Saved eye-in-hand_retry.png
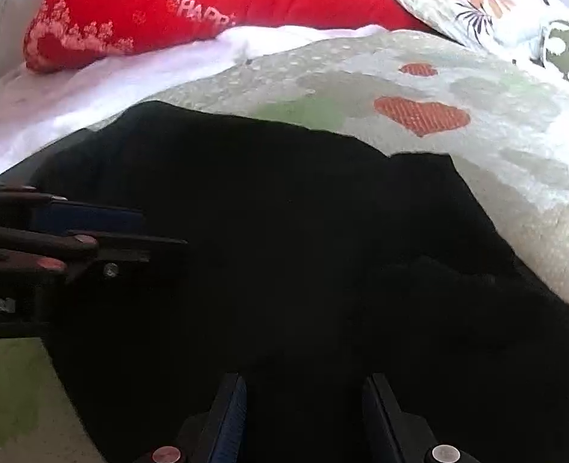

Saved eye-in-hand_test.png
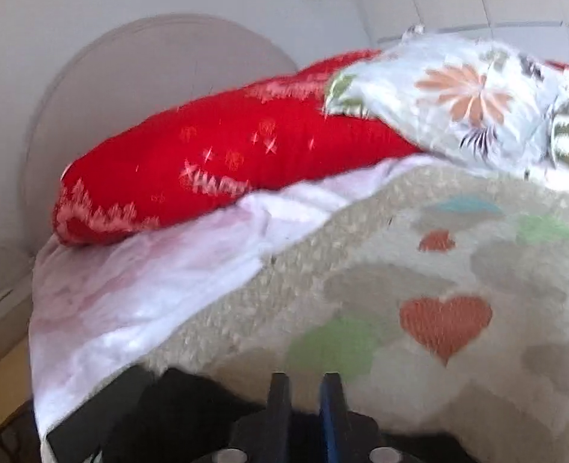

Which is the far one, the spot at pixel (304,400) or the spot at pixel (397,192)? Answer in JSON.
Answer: {"estimate": "spot at pixel (397,192)"}
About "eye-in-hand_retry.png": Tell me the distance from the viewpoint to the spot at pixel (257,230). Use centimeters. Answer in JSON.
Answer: {"estimate_cm": 18.1}
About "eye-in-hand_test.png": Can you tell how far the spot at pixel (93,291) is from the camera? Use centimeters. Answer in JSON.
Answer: {"estimate_cm": 71.9}
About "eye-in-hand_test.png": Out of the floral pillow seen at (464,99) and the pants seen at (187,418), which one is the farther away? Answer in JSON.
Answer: {"estimate": "floral pillow"}
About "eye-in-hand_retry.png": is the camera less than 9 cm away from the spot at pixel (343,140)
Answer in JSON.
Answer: {"estimate": false}
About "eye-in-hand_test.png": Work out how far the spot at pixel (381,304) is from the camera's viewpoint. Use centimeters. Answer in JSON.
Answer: {"estimate_cm": 37.7}
